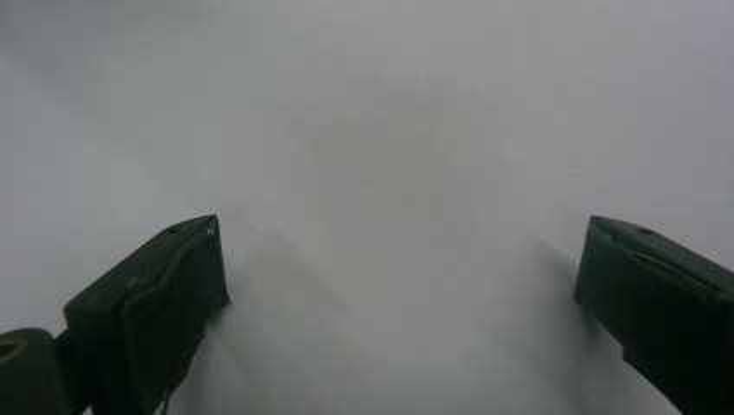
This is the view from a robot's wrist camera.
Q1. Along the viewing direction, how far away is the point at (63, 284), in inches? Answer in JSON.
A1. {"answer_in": 4.0}

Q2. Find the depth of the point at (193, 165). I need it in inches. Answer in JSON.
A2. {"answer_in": 4.7}

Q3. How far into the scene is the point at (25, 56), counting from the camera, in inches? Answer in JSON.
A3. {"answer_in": 5.5}

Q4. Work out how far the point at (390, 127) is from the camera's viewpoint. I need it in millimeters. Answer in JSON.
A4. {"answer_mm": 127}

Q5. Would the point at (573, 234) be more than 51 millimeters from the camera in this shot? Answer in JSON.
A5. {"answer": true}

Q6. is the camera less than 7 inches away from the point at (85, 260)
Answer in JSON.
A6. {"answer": true}

